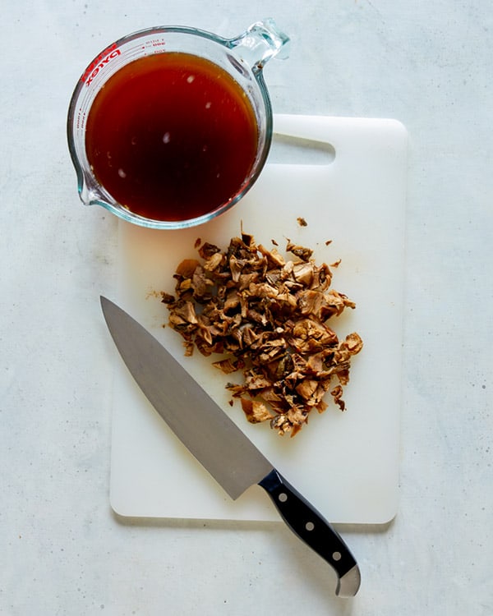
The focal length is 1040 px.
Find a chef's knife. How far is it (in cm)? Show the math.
Pixel: (222, 442)
Edge pixels: (101, 299), (357, 590)
Span in the image = √((357 - 101)² + (590 - 299)²) = 388 px
Real span ≈ 32.6 cm
Depth = focal length · real span / span in the image = 1040 · 32.6 / 388 = 87.4 cm
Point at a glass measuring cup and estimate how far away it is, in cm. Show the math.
Pixel: (161, 154)
Edge pixels: (85, 204), (279, 31)
Span in the image = √((279 - 85)² + (204 - 31)²) = 260 px
Real span ≈ 20.6 cm
Depth = focal length · real span / span in the image = 1040 · 20.6 / 260 = 82.4 cm
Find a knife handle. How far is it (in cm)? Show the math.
Pixel: (311, 529)
Edge pixels: (267, 475), (357, 588)
Span in the image = √((357 - 267)² + (588 - 475)²) = 144 px
Real span ≈ 12.1 cm
Depth = focal length · real span / span in the image = 1040 · 12.1 / 144 = 87.4 cm
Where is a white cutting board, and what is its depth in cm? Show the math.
Pixel: (363, 273)
Edge pixels: (215, 517), (366, 119)
Span in the image = √((366 - 215)² + (517 - 119)²) = 426 px
Real span ≈ 36.5 cm
Depth = focal length · real span / span in the image = 1040 · 36.5 / 426 = 89.1 cm
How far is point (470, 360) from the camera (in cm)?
91.4
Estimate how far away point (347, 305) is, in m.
0.879
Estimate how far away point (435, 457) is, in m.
0.911
